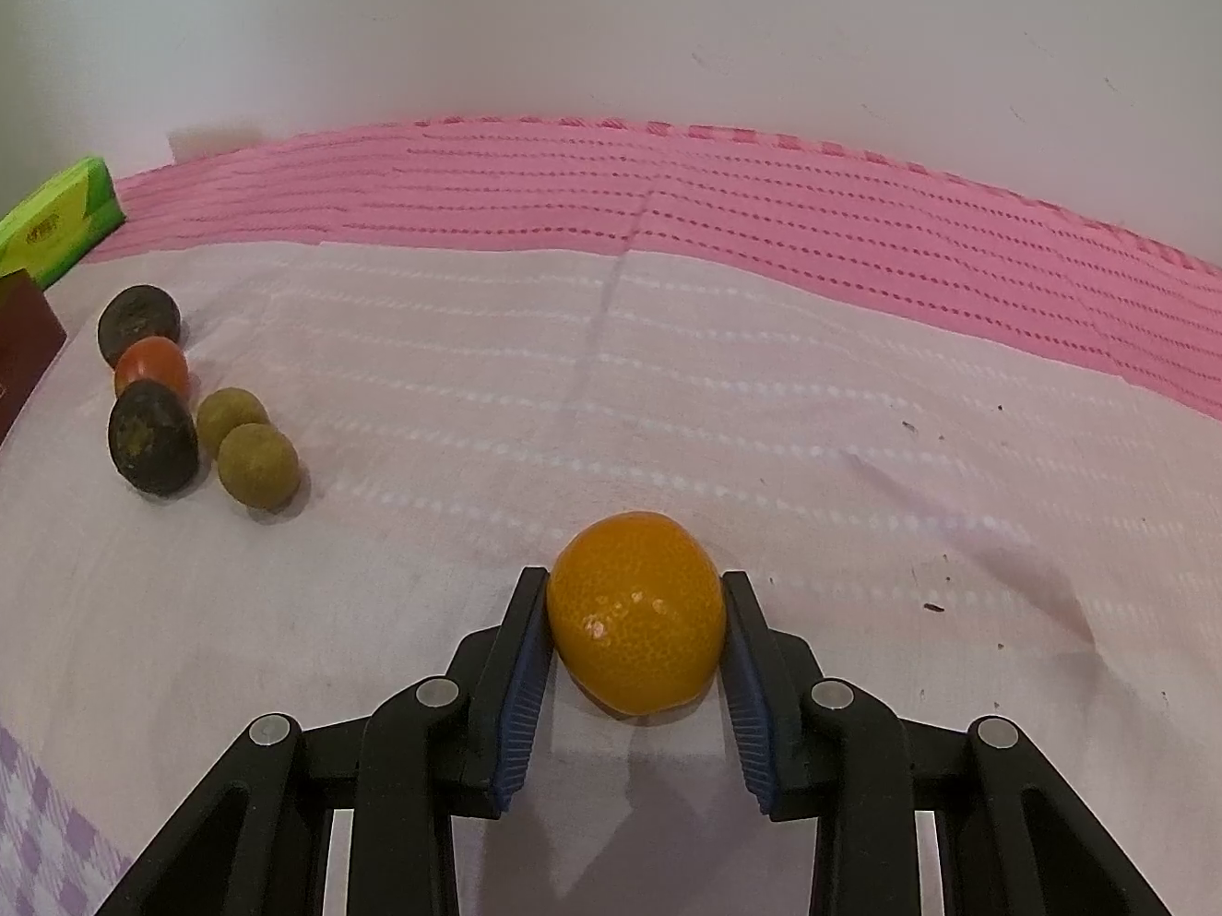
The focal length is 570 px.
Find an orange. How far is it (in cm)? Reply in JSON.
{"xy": [636, 611], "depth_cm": 10.0}
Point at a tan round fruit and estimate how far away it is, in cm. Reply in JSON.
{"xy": [257, 457], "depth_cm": 12.6}
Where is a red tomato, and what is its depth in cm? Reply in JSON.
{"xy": [155, 357], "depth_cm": 14.6}
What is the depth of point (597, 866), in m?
0.09
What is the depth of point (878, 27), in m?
0.23
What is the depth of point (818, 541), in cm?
13.8
